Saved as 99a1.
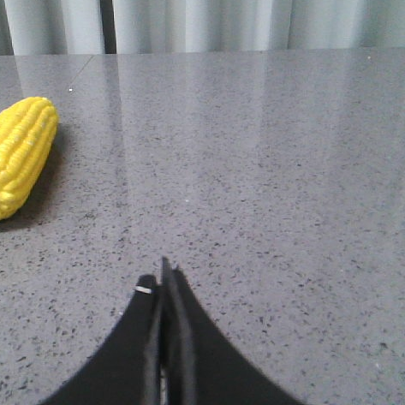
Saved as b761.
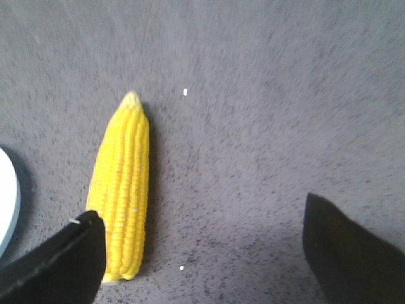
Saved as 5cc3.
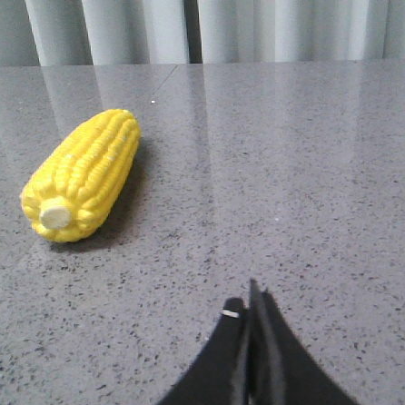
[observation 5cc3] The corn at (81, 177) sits 17.7 cm from the gripper's fingertips.
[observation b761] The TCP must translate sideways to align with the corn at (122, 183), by 6.8 cm to the left.
